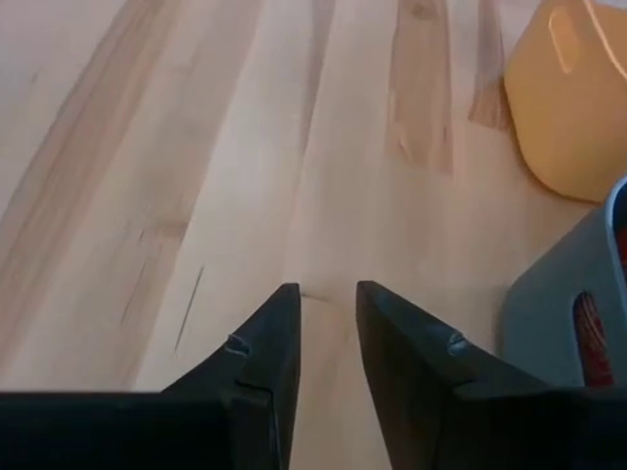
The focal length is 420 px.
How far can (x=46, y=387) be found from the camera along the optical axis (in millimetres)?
147

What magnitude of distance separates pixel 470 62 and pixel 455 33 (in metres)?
0.030

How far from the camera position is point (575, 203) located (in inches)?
10.20

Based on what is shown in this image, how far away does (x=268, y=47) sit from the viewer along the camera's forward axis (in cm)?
25.6

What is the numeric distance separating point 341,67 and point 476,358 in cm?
23.3

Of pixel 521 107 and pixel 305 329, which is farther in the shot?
pixel 521 107

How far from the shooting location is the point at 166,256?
0.180m

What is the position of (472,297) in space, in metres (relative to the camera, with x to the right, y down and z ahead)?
(0.078, 0.030, 0.210)

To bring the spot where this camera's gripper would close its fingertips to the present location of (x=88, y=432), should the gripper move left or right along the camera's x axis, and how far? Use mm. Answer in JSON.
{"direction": "left", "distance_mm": 26}

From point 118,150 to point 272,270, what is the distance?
0.093 metres

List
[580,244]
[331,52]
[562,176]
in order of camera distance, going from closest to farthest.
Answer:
1. [580,244]
2. [562,176]
3. [331,52]

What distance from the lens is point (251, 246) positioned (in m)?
0.193

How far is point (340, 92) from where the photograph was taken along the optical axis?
25.3 cm

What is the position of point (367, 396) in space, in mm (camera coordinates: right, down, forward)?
(22, 66, 175)

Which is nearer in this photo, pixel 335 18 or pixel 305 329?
pixel 305 329

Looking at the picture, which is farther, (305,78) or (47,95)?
(305,78)

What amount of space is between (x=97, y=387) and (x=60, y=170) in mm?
98

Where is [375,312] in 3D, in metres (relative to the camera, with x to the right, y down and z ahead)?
(0.013, 0.016, 0.088)

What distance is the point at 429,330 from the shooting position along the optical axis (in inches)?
3.04

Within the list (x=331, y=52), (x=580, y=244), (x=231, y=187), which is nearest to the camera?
(x=580, y=244)

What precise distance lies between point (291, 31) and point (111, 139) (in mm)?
136

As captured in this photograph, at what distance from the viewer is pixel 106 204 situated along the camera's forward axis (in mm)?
184

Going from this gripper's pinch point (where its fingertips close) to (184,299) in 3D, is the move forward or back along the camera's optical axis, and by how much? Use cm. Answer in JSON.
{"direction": "forward", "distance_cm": 6.5}

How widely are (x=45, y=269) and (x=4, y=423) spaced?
0.154 metres

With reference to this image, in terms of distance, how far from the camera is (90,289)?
6.54 inches

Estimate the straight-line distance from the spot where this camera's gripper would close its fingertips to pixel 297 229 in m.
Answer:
0.097

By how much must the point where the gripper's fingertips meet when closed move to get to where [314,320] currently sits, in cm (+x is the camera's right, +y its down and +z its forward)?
(-0.7, 1.9, 7.5)
